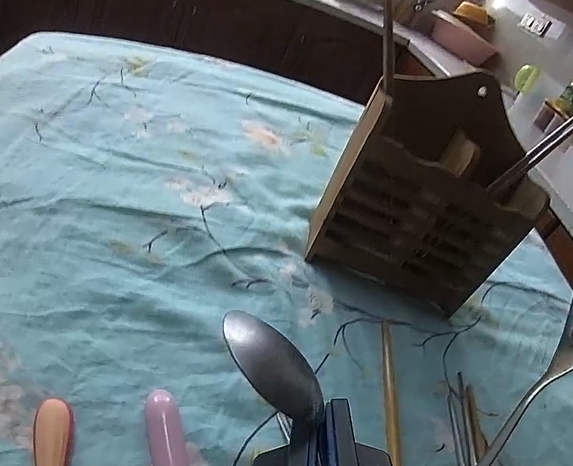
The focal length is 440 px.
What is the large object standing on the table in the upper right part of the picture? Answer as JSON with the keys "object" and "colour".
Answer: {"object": "utensil holder", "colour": "brown"}
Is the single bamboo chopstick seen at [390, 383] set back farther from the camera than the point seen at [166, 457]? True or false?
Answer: True.
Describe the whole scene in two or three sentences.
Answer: A table is covered with a light blue floral cloth, and a brown slatted utensil holder with sticks in it stands on it. Spoons, chopsticks and the rounded ends of some handles are spread around the near part of the table. Behind the table is a kitchen counter with dark cabinets and a few items on top.
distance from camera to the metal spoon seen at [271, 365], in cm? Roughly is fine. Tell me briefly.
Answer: The depth is 10 centimeters.
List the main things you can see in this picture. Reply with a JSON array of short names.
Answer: ["blue floral tablecloth", "brown utensil holder", "metal spoon", "chopsticks", "orange rounded handle", "pink rounded handle", "kitchen counter", "dark cabinets", "pink basin"]
